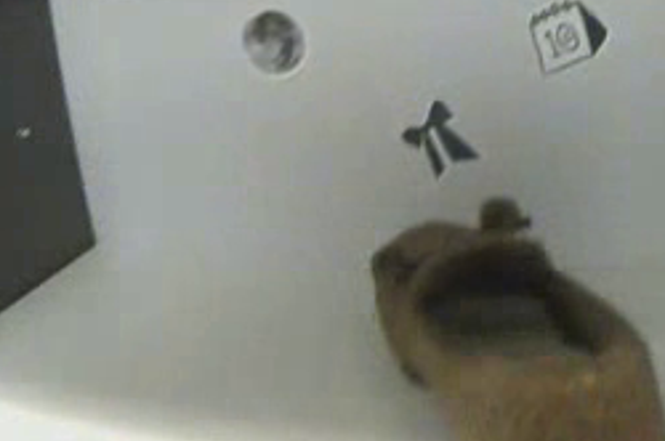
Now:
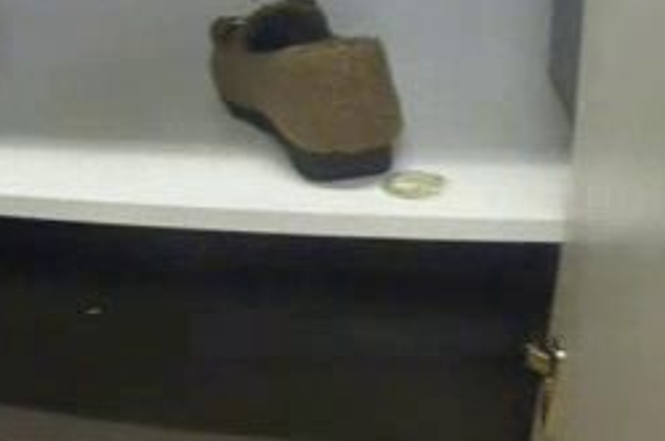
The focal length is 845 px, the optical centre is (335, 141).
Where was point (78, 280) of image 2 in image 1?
out of view
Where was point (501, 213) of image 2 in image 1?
out of view
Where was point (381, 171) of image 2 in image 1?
out of view
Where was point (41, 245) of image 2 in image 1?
out of view
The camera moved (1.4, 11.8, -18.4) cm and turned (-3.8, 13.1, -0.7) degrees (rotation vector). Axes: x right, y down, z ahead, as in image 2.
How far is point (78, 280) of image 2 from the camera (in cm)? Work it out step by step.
In image 1: out of view, so can't triangulate
Depth by eye ≈ 68.5 cm
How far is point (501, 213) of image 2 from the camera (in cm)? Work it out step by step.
In image 1: out of view, so can't triangulate
Depth by eye ≈ 41.8 cm
